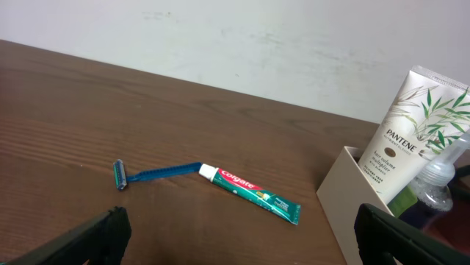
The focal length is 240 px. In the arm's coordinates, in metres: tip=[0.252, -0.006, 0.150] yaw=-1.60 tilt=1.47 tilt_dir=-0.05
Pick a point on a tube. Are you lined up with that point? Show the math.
Tube: pixel (427, 120)
Where the gripper would land if it went straight down: below the image
Error right in the image ~ 0.192 m
Error up in the image ~ 0.145 m
Image right, in the arm's axes = (cos(yaw), sin(yaw)) = (cos(-1.60), sin(-1.60)) = (-0.029, -1.000)
Image up, in the arm's axes = (-sin(yaw), cos(yaw)) = (1.000, -0.029)
Move = error right * image right + error up * image up = 0.192 * (-0.029, -1.000) + 0.145 * (1.000, -0.029) = (0.139, -0.196) m
Target = tip + move = (0.252, -0.006) + (0.139, -0.196) = (0.391, -0.202) m
Distance to move = sqrt(0.139**2 + (-0.196)**2) = 0.240 m
Lined up (within 0.02 m)? 0.240 >= 0.02, so no
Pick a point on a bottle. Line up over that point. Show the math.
Bottle: pixel (428, 185)
Where the gripper would land if it went straight down: below the image
Error right in the image ~ 0.227 m
Error up in the image ~ 0.126 m
Image right, in the arm's axes = (cos(yaw), sin(yaw)) = (cos(-1.60), sin(-1.60)) = (-0.029, -1.000)
Image up, in the arm's axes = (-sin(yaw), cos(yaw)) = (1.000, -0.029)
Move = error right * image right + error up * image up = 0.227 * (-0.029, -1.000) + 0.126 * (1.000, -0.029) = (0.119, -0.231) m
Target = tip + move = (0.252, -0.006) + (0.119, -0.231) = (0.371, -0.237) m
Distance to move = sqrt(0.119**2 + (-0.231)**2) = 0.260 m
Lined up before moving (within 0.02 m)? 0.260 >= 0.02, so no
